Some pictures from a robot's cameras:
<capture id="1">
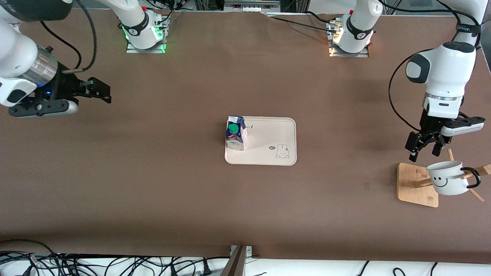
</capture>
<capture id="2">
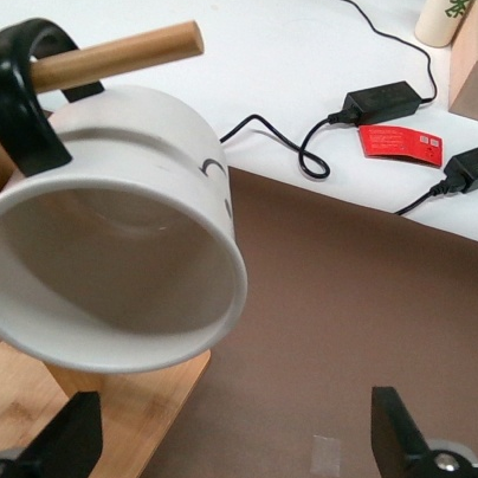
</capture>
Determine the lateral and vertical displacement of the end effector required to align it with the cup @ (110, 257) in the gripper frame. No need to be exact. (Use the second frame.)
I'd say 6 cm to the left and 4 cm up.

